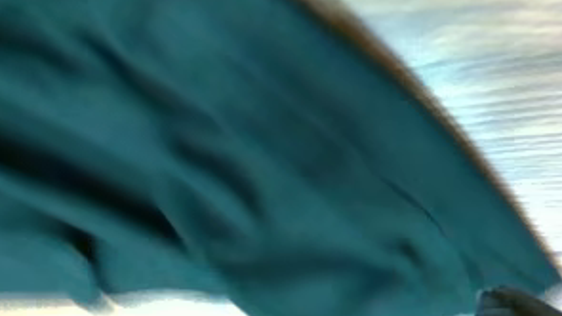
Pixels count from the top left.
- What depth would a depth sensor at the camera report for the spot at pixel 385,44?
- 25.7 cm from the camera.
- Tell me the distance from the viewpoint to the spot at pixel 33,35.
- It's 27.4 cm away.
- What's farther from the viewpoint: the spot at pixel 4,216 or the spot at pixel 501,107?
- It's the spot at pixel 4,216.
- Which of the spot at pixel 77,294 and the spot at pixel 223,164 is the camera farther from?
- The spot at pixel 77,294 is further.
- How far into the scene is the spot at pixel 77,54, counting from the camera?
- Somewhere near 27.4 cm.
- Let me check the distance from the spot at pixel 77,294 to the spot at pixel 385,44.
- approx 22.4 cm
